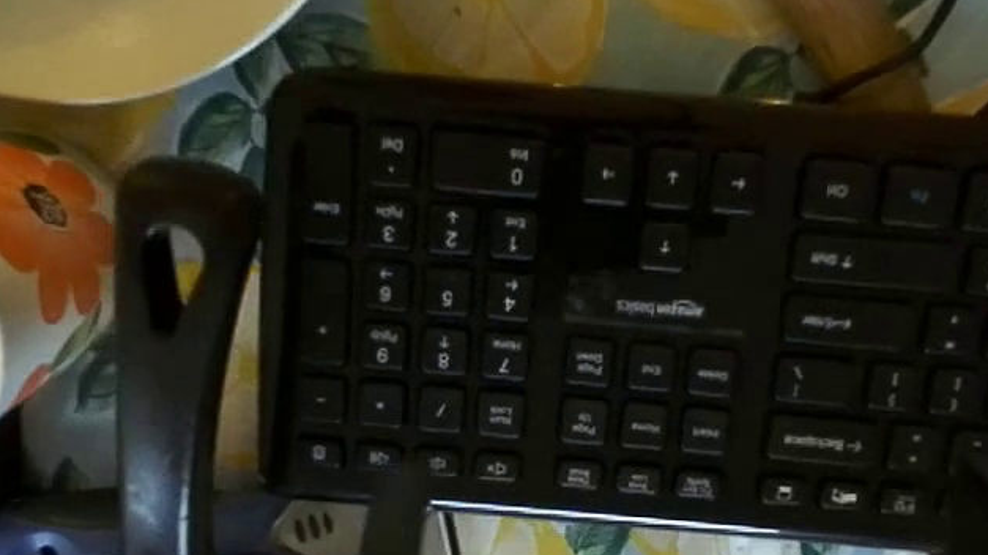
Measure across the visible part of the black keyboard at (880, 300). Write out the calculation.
Physical size ≈ 13.3 cm
Edges: (862, 541), (895, 115)
Apparent size = √((895 - 862)² + (541 - 115)²) = 427 px
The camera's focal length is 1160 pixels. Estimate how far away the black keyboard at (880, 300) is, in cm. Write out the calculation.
Depth = focal length × physical size / apparent size = 1160 × 13.3 / 427 = 36.1 cm
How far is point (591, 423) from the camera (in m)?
0.367
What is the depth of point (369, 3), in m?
0.367
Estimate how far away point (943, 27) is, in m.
0.351
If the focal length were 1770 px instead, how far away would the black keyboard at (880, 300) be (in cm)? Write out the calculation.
Depth = focal length × physical size / apparent size = 1770 × 13.3 / 427 = 55.1 cm
